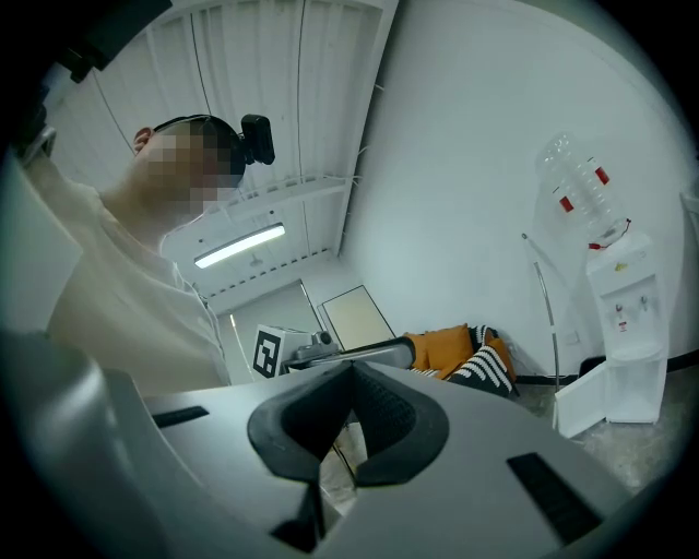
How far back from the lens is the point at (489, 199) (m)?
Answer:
0.77 metres
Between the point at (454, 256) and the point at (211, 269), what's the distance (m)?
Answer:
3.28 metres
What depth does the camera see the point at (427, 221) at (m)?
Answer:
1.30 metres
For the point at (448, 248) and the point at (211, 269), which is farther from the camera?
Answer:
the point at (211, 269)
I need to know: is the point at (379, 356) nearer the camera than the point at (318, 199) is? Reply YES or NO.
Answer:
YES
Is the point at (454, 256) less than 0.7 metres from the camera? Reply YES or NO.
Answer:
NO
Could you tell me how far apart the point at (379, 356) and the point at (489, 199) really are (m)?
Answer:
1.18 metres
